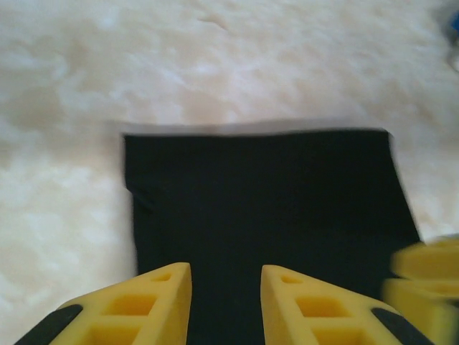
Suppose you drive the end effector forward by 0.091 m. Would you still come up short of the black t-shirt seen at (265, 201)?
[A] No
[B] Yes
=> B
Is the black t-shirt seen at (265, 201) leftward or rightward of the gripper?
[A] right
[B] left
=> A
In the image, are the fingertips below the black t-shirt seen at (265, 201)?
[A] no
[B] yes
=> B
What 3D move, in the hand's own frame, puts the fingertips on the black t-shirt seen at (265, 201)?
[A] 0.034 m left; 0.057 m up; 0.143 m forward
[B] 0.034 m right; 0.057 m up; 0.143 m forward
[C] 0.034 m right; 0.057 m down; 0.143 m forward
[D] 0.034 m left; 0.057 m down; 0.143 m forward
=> C
